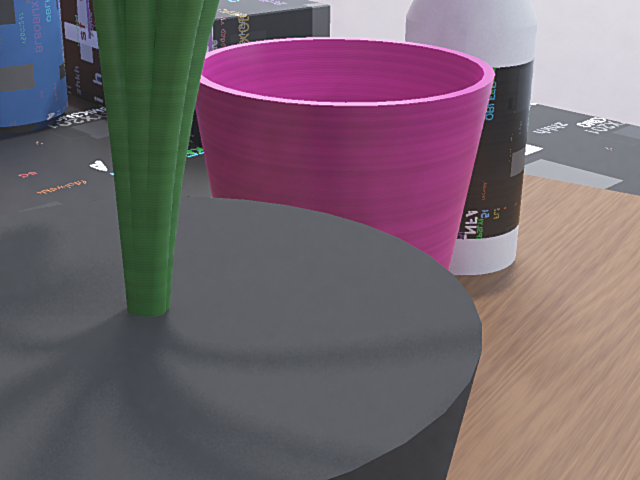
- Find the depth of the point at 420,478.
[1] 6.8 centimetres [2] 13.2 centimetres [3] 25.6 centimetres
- [2]
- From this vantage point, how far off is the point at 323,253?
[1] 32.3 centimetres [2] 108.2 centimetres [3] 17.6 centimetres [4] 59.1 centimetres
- [3]
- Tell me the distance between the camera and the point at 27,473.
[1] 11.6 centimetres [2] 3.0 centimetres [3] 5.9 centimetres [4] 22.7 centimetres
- [1]
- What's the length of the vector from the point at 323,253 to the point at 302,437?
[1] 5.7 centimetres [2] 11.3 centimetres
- [1]
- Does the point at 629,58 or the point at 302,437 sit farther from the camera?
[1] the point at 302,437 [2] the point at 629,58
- [2]
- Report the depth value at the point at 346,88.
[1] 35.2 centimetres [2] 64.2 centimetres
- [1]
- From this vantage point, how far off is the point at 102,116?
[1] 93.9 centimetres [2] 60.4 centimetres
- [2]
